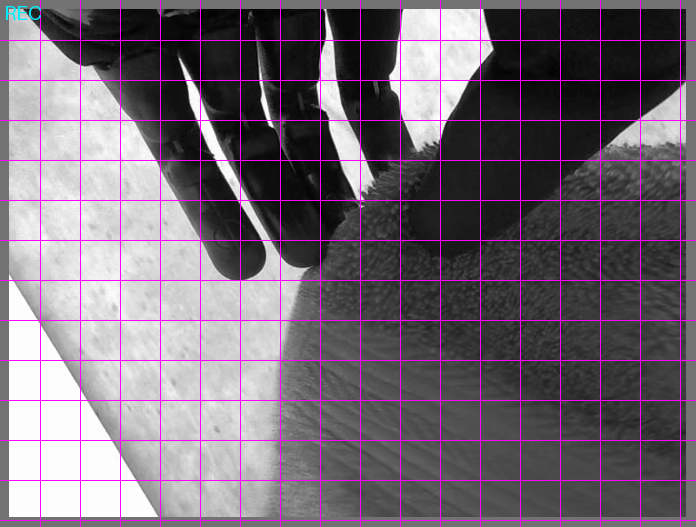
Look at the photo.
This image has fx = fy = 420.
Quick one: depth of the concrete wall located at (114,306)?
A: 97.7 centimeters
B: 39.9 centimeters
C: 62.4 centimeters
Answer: C
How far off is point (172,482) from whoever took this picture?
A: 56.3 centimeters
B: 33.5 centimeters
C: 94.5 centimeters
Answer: A
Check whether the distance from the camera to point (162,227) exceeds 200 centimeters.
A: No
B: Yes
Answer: A
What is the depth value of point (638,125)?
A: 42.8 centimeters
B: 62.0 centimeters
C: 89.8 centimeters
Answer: B
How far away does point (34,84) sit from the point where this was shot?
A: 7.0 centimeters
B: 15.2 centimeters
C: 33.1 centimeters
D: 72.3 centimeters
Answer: D
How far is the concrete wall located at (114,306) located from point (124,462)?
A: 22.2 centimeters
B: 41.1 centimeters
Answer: A
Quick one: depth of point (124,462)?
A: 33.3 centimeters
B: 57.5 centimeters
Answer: B
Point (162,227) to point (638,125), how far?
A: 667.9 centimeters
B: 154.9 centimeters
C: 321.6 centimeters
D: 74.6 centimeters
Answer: D
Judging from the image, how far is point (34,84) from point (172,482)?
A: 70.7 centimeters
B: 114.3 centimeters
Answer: A
